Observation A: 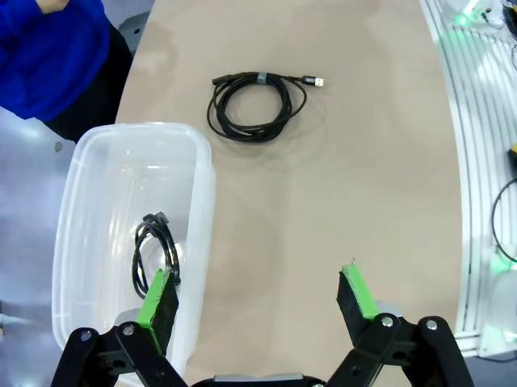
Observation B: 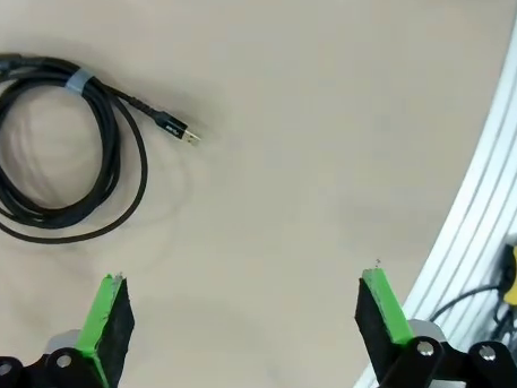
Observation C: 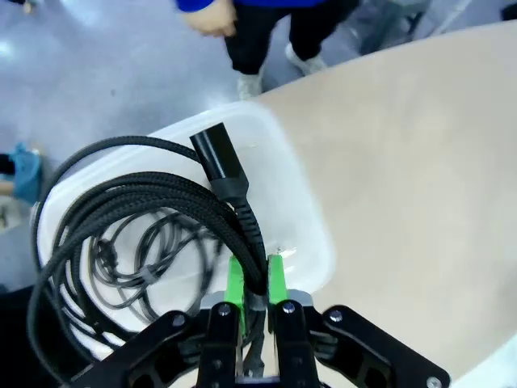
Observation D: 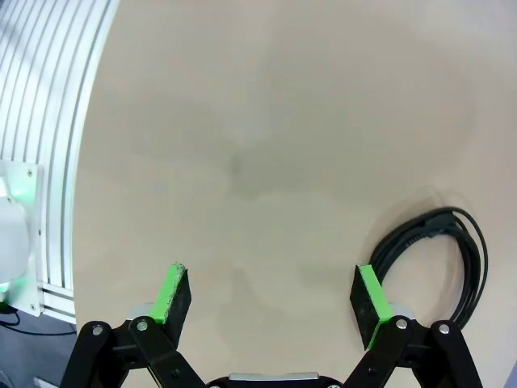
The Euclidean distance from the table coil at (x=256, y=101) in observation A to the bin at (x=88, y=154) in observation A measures 10.7in.
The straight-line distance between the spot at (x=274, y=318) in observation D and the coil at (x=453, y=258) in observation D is 7.2in.
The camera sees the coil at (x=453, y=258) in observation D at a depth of 9.4in.
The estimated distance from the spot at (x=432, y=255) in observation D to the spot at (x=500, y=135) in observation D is 6.3in.
